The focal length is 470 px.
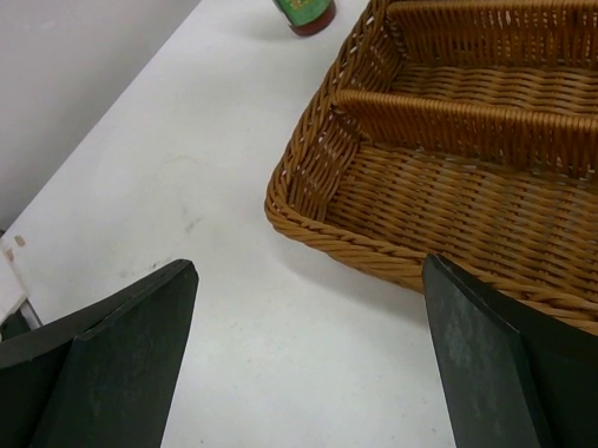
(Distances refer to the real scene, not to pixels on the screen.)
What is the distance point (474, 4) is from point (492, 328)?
0.900 feet

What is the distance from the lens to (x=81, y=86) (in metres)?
0.638

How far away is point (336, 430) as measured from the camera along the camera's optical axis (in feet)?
0.903

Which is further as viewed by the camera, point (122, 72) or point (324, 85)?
point (122, 72)

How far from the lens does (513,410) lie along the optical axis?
79mm

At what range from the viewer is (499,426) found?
85mm

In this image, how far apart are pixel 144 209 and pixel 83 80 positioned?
0.919 ft

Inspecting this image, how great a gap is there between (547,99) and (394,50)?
0.123m

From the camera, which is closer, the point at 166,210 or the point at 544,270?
the point at 544,270

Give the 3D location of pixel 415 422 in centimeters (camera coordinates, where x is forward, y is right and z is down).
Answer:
(25.5, 6.5, 10.9)

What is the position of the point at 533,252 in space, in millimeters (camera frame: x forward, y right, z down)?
(256, 133, 16)

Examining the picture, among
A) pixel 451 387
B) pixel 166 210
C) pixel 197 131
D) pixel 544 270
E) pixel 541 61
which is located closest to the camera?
pixel 451 387

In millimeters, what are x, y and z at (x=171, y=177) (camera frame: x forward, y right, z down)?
(475, -128, -47)

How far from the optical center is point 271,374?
315 millimetres

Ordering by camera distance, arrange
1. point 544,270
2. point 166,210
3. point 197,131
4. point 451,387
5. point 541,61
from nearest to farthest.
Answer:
1. point 451,387
2. point 544,270
3. point 541,61
4. point 166,210
5. point 197,131

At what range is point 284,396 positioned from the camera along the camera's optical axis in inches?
11.90

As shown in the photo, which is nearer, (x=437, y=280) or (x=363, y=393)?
(x=437, y=280)

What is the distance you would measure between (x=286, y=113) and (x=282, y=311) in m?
0.192

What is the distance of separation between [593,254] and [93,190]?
0.495m

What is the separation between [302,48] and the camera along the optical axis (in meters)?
0.466

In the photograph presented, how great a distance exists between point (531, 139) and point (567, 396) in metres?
0.222

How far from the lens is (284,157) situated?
31.1 cm

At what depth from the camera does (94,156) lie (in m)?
0.574
